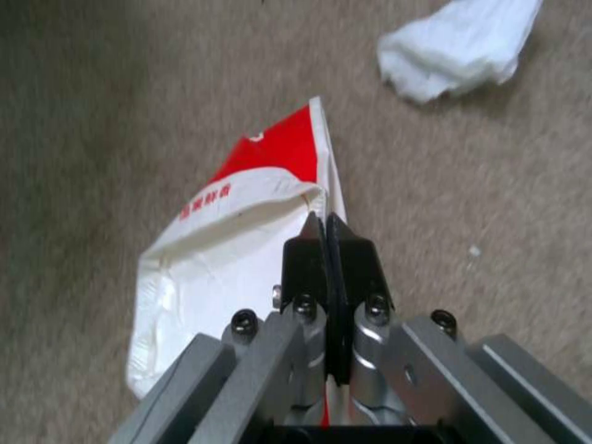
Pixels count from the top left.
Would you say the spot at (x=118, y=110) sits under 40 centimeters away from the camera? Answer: Yes
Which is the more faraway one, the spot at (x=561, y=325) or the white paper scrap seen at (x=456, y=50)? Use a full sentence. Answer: Seen from the camera, of the spot at (x=561, y=325) and the white paper scrap seen at (x=456, y=50) the further one is the white paper scrap seen at (x=456, y=50).
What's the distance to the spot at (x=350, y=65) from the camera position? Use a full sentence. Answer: The camera is separated from the spot at (x=350, y=65) by 22.3 centimeters.
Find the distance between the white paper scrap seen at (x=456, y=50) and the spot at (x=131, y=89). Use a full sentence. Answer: Going straight from the white paper scrap seen at (x=456, y=50) to the spot at (x=131, y=89) covers 22.5 centimeters.
